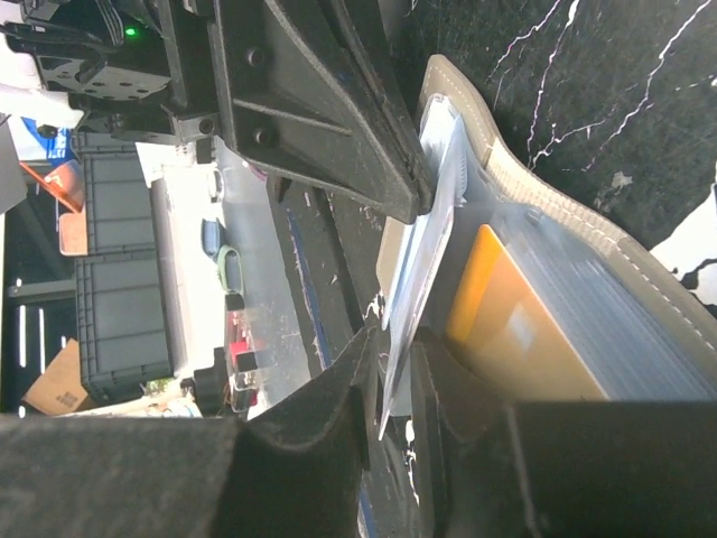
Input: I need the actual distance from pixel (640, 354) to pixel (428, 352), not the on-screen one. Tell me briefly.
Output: About 4.7 centimeters, straight-line.
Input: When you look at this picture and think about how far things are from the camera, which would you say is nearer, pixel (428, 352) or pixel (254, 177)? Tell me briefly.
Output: Going with pixel (428, 352).
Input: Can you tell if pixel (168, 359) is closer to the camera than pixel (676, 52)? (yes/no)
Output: no
